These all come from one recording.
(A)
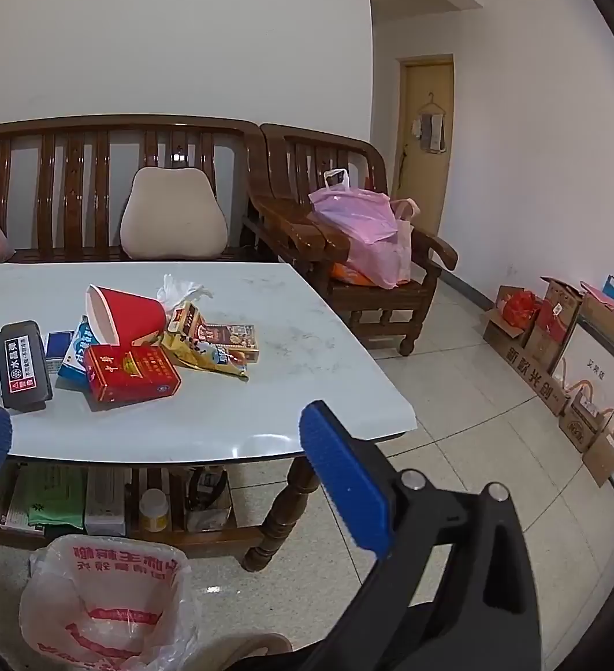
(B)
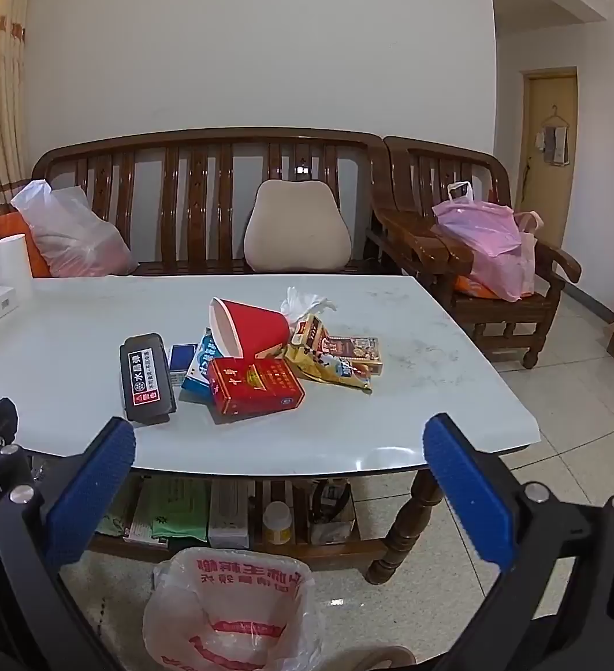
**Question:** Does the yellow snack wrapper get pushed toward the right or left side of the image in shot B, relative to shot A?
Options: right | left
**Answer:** right

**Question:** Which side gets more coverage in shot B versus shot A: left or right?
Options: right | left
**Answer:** left

